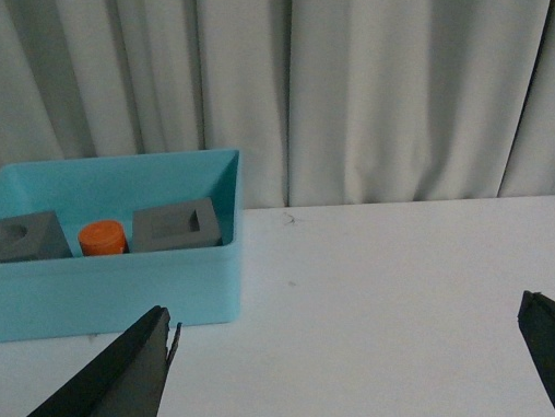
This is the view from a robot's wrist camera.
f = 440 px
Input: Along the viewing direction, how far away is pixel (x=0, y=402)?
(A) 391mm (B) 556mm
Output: A
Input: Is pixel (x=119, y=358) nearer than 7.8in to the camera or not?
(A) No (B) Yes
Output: B
